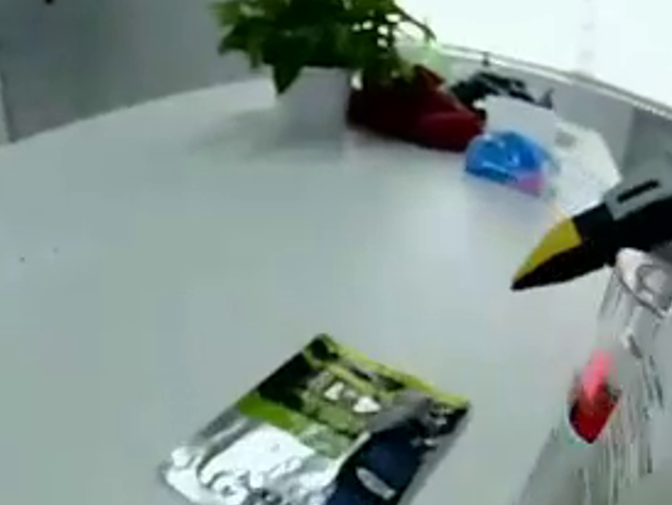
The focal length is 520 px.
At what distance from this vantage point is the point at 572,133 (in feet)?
4.612

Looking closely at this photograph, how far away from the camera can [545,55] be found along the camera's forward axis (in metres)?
1.919

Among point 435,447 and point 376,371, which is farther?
point 376,371

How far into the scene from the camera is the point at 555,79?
1838 mm

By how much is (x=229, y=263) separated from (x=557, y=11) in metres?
2.006

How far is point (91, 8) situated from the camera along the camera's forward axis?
93.58 inches

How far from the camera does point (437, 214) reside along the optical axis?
0.616 metres

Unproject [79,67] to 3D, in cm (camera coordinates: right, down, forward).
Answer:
(-133.5, -111.8, 254.8)

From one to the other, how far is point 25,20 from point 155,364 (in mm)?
3046

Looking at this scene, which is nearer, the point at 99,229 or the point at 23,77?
the point at 99,229

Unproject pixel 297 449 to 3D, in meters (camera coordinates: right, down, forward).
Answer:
(-0.019, 0.106, 0.267)

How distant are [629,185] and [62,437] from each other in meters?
0.349

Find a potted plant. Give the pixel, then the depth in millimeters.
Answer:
[322, 23], 807 millimeters

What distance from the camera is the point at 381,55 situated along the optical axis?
36.21 inches

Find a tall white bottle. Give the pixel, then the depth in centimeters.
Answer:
[653,452], 8.5 centimeters

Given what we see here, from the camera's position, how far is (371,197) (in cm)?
64.5

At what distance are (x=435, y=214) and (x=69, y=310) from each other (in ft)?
1.372

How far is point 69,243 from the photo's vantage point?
484 millimetres

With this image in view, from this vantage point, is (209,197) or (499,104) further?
(499,104)
